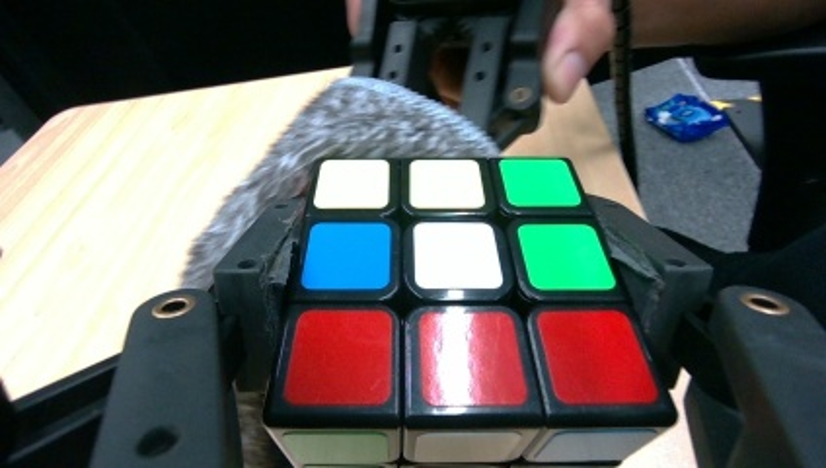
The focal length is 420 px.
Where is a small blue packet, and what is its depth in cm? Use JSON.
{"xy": [688, 116], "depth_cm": 127.6}
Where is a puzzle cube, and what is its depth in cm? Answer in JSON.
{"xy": [468, 283], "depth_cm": 7.9}
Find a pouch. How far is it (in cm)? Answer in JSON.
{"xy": [322, 127], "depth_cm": 12.0}
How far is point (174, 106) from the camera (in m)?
0.474
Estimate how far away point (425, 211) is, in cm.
9.0
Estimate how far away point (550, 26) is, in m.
0.134
